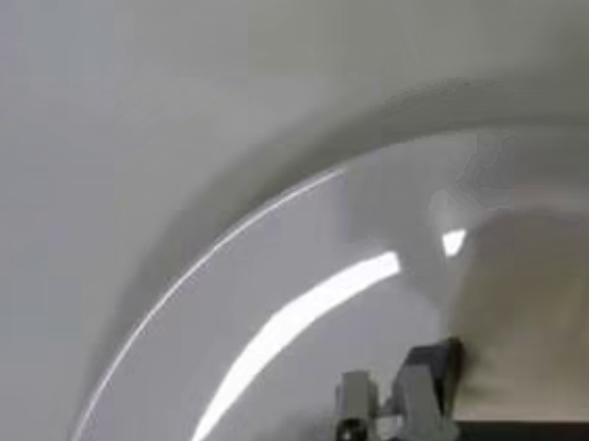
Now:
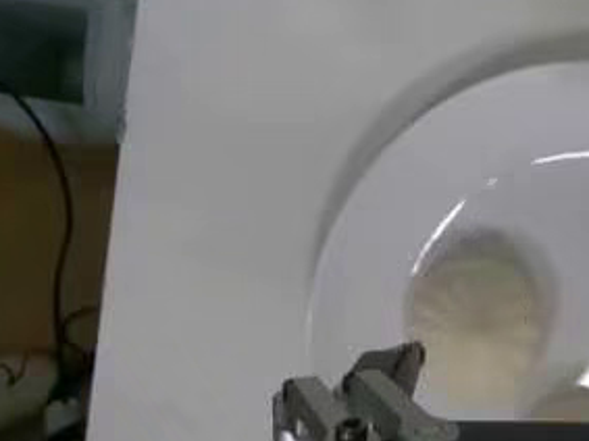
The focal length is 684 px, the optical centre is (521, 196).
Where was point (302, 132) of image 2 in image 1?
[39, 275]
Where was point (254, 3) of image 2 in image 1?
out of view
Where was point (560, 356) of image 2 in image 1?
out of view
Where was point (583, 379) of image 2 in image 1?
out of view
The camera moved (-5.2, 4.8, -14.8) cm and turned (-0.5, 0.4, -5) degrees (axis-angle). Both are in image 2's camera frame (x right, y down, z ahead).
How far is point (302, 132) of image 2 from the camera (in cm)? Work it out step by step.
In image 1: (39, 275)
Lens distortion: too large to triangulate
Depth by eye ≈ 39.0 cm
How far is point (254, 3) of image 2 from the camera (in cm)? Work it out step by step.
In image 1: out of view, so can't triangulate
Depth by eye ≈ 38.7 cm
